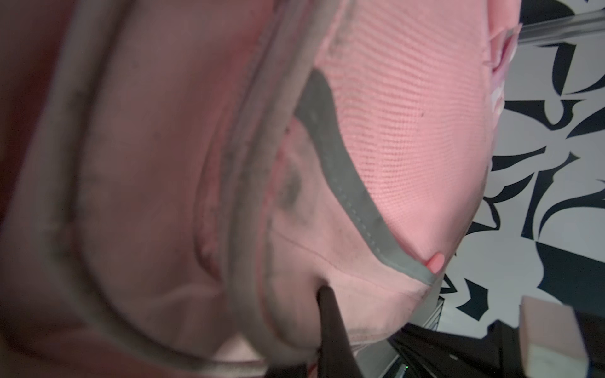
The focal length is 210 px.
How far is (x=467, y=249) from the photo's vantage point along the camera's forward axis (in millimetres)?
640

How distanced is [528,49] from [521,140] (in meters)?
0.216

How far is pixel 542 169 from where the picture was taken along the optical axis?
1.731 feet

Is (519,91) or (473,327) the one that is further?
(473,327)

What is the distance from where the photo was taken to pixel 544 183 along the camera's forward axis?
1.723 feet

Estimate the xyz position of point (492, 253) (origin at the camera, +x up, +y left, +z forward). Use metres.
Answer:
(-0.191, -0.521, 0.598)

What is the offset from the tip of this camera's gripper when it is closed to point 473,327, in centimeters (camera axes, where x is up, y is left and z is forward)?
(-35.7, -49.4, 53.7)

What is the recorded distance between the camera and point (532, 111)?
53.8 cm

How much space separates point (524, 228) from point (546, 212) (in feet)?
0.188

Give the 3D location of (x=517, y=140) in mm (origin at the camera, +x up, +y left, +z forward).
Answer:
(101, -554, 560)

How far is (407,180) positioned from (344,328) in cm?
6.1

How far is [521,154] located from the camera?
0.554 metres

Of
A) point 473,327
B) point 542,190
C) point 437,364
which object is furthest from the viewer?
point 473,327

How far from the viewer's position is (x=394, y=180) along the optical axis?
8.9cm

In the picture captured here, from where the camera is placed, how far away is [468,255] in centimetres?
63.9

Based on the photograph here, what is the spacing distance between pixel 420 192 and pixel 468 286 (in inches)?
29.25

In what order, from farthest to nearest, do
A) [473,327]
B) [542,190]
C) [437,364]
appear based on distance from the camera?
[473,327], [542,190], [437,364]

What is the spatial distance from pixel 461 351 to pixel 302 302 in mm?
158

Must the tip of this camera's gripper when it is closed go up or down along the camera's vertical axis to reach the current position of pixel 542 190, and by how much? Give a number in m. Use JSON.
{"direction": "up", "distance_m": 0.031}

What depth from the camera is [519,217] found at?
0.558m

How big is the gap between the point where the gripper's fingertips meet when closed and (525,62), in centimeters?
79.9

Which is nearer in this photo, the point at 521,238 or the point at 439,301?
the point at 521,238

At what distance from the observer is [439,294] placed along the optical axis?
2.288ft

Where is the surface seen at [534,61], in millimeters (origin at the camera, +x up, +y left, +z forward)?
(285, -574, 535)

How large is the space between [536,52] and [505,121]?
163 millimetres
